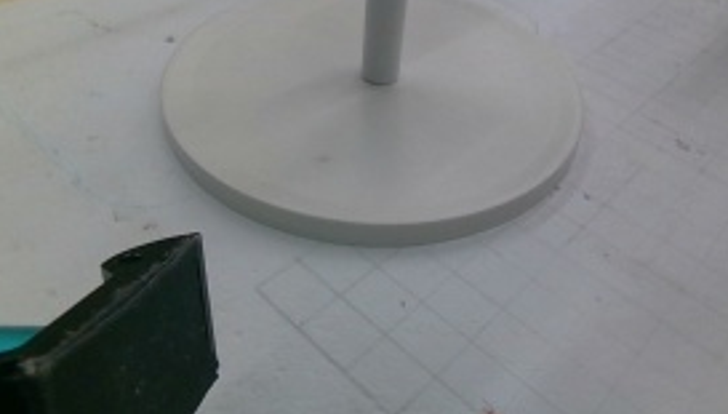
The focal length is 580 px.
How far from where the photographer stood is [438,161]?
0.841 ft

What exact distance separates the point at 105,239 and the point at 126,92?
0.098m

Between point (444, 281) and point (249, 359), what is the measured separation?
0.077 m

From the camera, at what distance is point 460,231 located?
23.5 centimetres

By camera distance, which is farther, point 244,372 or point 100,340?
point 244,372

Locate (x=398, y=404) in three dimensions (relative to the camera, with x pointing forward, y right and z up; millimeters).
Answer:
(187, 12, -65)

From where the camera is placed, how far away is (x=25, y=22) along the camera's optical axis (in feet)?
1.143

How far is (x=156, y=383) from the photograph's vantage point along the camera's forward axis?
77 millimetres

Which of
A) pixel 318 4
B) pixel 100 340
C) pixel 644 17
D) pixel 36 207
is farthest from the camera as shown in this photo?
pixel 644 17

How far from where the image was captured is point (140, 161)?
269 mm

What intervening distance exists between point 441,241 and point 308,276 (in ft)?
0.182

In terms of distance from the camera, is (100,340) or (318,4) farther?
(318,4)

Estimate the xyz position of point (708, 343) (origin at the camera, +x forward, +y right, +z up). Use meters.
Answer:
(0.202, 0.129, -0.051)

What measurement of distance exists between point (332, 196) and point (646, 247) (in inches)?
5.32

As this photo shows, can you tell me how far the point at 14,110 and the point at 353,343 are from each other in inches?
8.05

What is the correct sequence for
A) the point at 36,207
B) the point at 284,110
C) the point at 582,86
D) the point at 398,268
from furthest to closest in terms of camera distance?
the point at 582,86, the point at 284,110, the point at 36,207, the point at 398,268

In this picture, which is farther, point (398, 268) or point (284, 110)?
point (284, 110)

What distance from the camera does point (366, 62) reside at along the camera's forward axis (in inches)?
11.38

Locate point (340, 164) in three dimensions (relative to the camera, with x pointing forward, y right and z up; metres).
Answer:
(0.253, -0.010, 0.018)

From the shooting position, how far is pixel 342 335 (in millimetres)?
206

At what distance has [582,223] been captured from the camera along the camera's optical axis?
0.801 feet

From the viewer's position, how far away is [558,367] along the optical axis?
0.196 m

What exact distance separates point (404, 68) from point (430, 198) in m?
0.097
